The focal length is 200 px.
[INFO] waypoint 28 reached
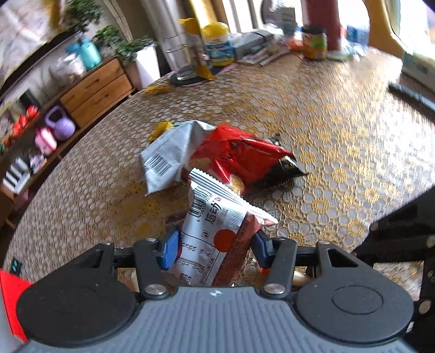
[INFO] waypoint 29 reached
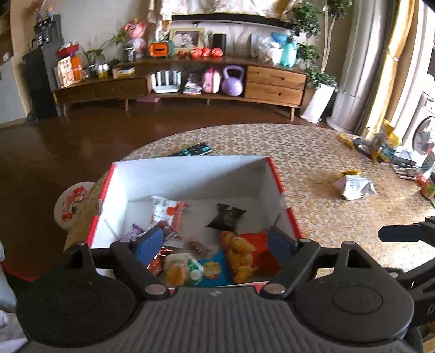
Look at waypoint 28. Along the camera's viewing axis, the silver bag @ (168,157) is 24 cm out.
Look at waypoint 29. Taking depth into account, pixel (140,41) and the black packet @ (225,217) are 190 cm apart.
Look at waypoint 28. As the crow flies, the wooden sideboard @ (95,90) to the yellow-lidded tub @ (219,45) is 119 cm.
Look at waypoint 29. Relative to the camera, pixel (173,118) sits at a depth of 166 cm.
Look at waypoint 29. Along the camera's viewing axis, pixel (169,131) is 152 cm out.
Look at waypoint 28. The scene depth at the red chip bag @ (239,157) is 18 cm.
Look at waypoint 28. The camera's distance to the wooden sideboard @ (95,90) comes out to 115 cm.
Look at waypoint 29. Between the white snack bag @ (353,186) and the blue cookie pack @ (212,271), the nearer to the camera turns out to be the blue cookie pack.
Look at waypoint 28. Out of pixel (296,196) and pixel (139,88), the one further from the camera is pixel (139,88).
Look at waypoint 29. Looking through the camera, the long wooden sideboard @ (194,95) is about 164 cm away.
